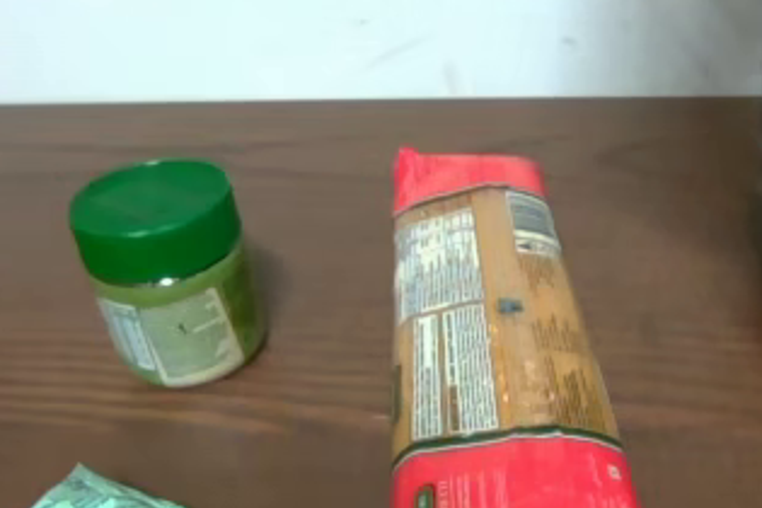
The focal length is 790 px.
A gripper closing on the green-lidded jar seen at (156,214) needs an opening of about 0.06 metres.
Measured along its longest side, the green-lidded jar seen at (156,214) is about 0.10 metres.
